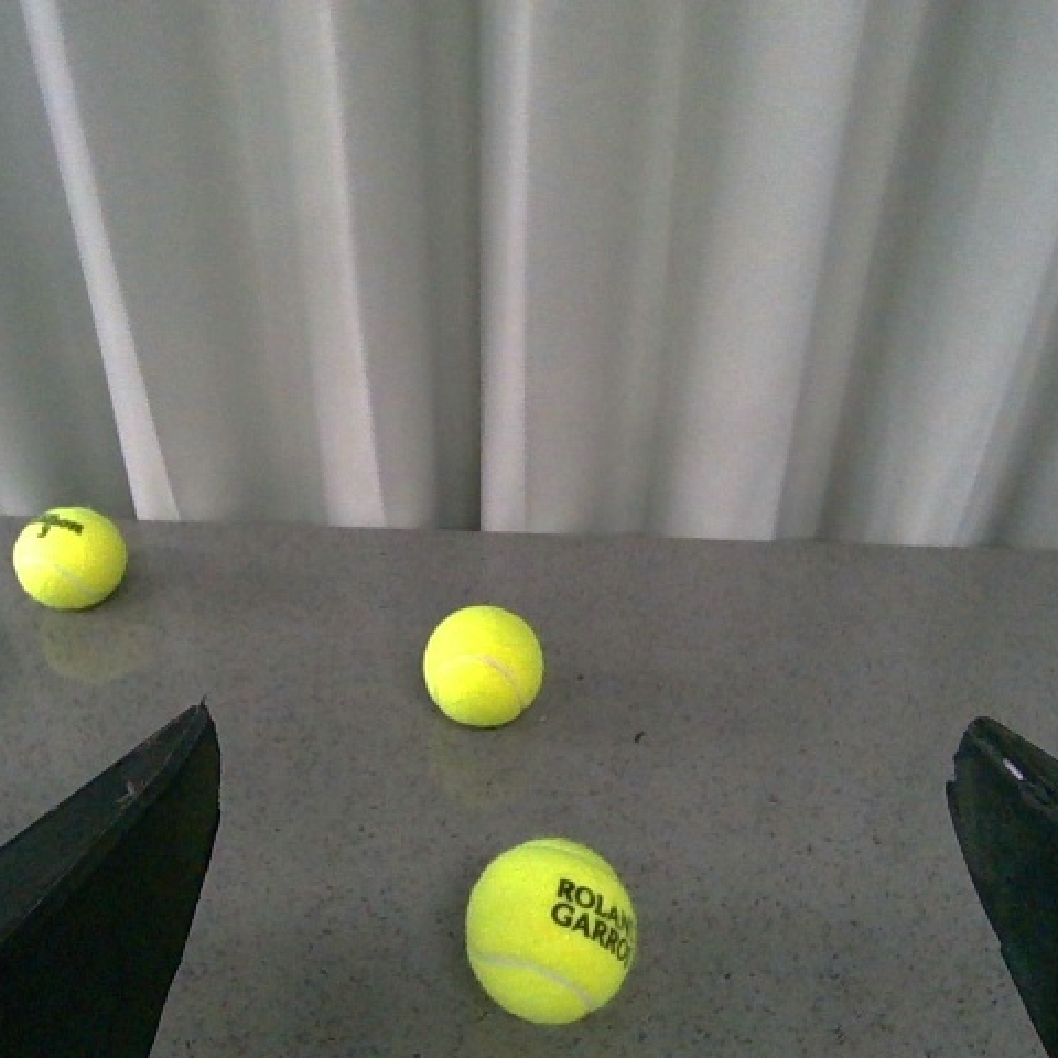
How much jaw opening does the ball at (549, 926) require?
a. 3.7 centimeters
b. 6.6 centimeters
b.

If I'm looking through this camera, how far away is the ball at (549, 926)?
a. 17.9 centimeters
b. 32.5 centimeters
b.

